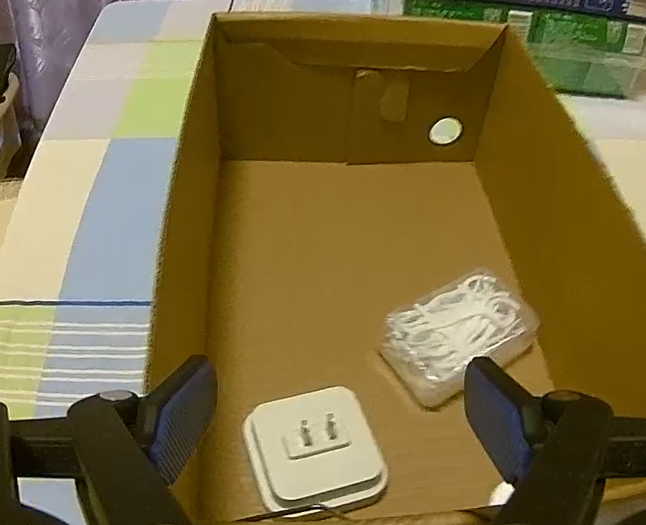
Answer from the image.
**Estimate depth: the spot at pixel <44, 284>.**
The spot at pixel <44, 284> lies at roughly 38.3 cm from the camera.

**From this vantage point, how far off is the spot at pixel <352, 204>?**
As far as I can tell, the spot at pixel <352, 204> is 44.8 cm from the camera.

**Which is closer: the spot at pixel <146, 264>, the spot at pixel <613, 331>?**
When the spot at pixel <146, 264> and the spot at pixel <613, 331> are compared by distance to the camera, the closer is the spot at pixel <613, 331>.

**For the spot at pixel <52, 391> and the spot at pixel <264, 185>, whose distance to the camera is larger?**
Depth comparison of the spot at pixel <52, 391> and the spot at pixel <264, 185>: the farther is the spot at pixel <264, 185>.

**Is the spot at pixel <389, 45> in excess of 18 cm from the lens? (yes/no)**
yes

